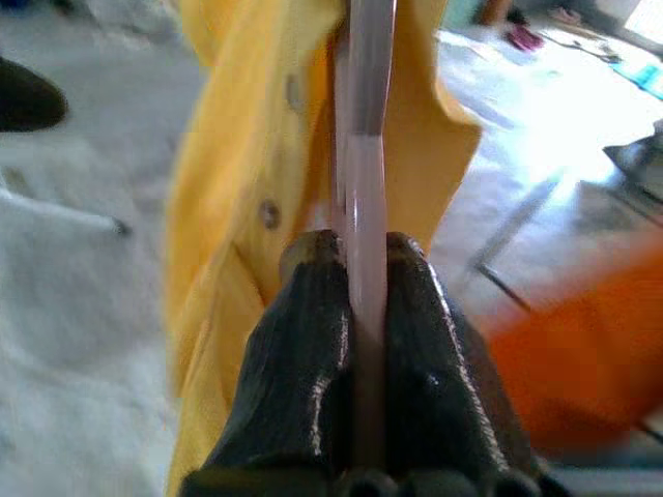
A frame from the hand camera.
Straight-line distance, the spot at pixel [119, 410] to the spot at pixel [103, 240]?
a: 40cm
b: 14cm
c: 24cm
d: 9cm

a

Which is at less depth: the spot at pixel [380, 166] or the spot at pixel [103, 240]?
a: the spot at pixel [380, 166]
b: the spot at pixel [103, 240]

a

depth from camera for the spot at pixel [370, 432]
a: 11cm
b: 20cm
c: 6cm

c

